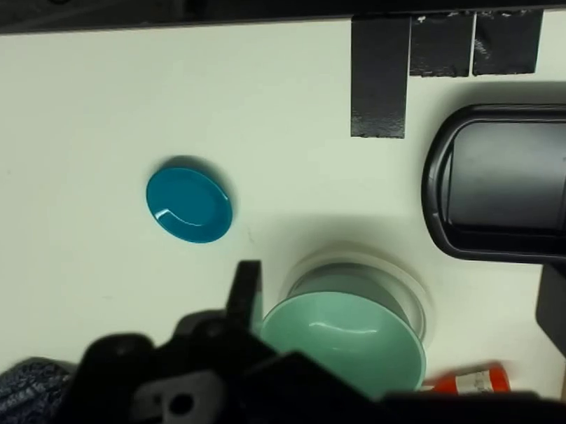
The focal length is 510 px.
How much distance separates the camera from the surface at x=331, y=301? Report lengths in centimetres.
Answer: Looks like 56.4 cm.
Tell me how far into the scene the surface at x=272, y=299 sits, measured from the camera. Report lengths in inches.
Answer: Maybe 24.1 in.
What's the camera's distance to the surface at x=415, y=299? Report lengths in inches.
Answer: About 20.8 in.
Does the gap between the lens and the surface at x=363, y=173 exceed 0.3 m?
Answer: Yes.
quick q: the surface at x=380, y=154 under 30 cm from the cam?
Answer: No.
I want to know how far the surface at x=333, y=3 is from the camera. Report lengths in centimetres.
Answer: It's about 114.8 cm away.
